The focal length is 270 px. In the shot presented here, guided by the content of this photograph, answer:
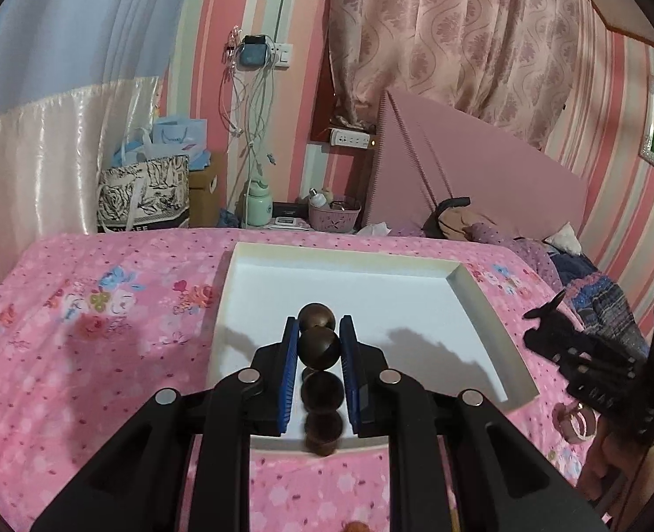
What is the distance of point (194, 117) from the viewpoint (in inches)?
30.06

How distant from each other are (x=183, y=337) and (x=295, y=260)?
0.161 m

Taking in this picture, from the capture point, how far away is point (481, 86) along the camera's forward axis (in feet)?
2.740

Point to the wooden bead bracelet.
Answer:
[318, 374]

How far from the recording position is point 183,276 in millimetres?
291

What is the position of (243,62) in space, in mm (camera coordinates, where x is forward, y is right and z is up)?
(670, -268, 662)

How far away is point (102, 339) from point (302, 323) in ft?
0.745

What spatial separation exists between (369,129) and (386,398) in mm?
1012

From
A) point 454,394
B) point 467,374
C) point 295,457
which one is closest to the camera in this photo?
point 295,457

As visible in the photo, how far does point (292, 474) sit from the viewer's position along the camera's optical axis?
159 millimetres

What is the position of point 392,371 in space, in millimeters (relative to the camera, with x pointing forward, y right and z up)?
(81, 21, -34)

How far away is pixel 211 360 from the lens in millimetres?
194

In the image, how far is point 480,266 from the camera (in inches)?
16.98

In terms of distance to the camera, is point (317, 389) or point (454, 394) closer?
point (317, 389)

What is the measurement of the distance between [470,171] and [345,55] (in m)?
0.700

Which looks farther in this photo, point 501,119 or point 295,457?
point 501,119

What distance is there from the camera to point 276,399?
7.3 centimetres

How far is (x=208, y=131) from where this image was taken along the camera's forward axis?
0.808 metres
